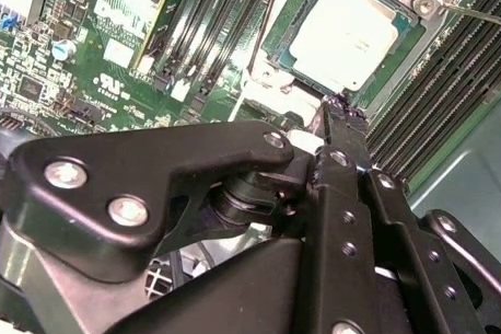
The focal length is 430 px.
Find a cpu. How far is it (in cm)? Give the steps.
Position in the image: (345, 29)
Opposite edges: (307, 15), (383, 58)
Apparent size = √((383 − 307)² + (58 − 15)²) = 87 px
Real size ≈ 4.3 cm
Depth = focal length × real size ÷ apparent size = 430 × 4.3 ÷ 87 = 21.3 cm
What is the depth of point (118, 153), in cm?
8.0
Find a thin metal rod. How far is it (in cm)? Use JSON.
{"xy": [493, 19], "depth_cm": 16.3}
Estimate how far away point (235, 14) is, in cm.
21.1
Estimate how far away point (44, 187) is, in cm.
6.4
